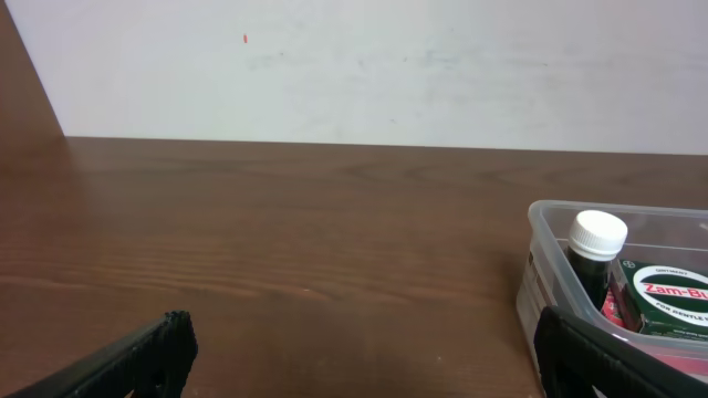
Q: The spot at <417, 262> — depth? [mm]
A: 367 mm.
Q: What's the depth to the bottle @ <599, 239>? [mm]
A: 218 mm.
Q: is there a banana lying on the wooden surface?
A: no, there isn't one
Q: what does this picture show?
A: a mostly bare brown wooden surface by a white wall, with a clear plastic bin on the right holding a dark bottle and a green box, and black gripper fingers at the bottom.
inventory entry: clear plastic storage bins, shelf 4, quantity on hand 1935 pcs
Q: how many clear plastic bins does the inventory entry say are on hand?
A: 1935 pcs
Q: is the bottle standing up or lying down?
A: standing upright
Q: Pick the farther one: the spot at <333, 136> or the spot at <532, 44>.
A: The spot at <333, 136>.
